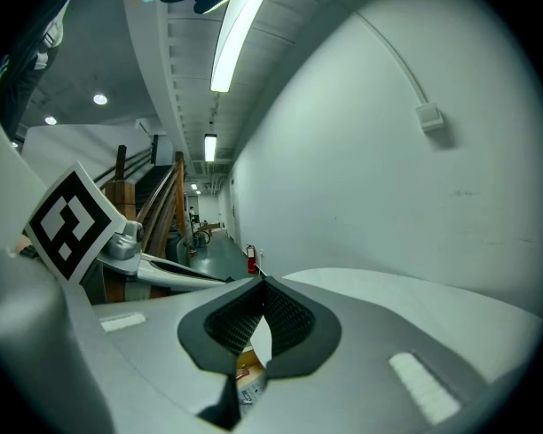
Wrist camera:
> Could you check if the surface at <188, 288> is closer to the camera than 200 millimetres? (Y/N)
Y
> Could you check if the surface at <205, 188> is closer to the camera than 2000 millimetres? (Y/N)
N
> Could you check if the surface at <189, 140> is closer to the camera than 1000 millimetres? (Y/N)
N
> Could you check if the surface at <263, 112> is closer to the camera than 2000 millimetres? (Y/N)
Y
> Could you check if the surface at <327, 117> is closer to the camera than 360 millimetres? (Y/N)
N
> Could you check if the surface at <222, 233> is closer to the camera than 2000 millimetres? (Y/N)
N
